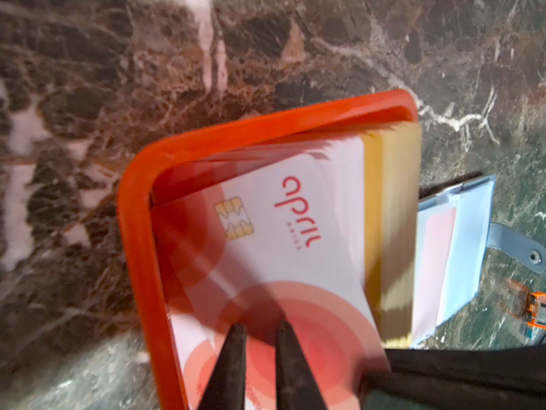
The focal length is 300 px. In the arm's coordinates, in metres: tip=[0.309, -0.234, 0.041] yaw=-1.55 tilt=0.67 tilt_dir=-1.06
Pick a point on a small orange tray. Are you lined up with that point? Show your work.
Small orange tray: at (171, 394)
Going straight down, the gripper lands at: (254, 341)
Error right in the image ≈ -0.023 m
Error up in the image ≈ -0.013 m
Image right, in the arm's axes = (cos(yaw), sin(yaw)) = (cos(-1.55), sin(-1.55)) = (0.021, -1.000)
Image up, in the arm's axes = (-sin(yaw), cos(yaw)) = (1.000, 0.021)
Move = error right × image right + error up × image up = -0.023 × (0.021, -1.000) + (-0.013) × (1.000, 0.021) = (-0.013, 0.023) m
New position = tip + move = (0.309, -0.234) + (-0.013, 0.023) = (0.296, -0.211) m
Distance to move = √((-0.013)² + 0.023²) = 0.026 m
Lined up (within 0.02 m)? 0.026 ≥ 0.02, so no
